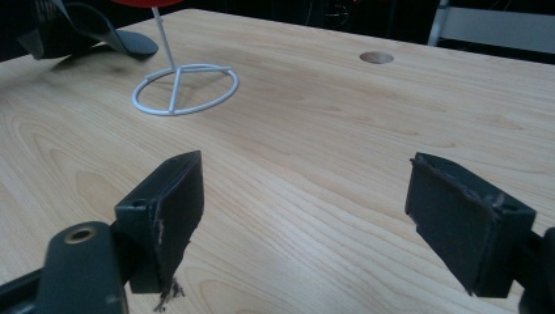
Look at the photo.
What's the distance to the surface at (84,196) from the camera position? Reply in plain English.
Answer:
The surface at (84,196) sits 0.24 meters from the camera.
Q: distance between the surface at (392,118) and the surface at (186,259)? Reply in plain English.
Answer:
The Euclidean distance from the surface at (392,118) to the surface at (186,259) measures 0.24 meters.
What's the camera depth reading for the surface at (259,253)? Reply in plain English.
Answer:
The image puts the surface at (259,253) at a depth of 0.19 meters.
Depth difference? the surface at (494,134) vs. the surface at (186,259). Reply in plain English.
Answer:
The depth gap between the surface at (186,259) and the farther surface at (494,134) is 0.08 meters.
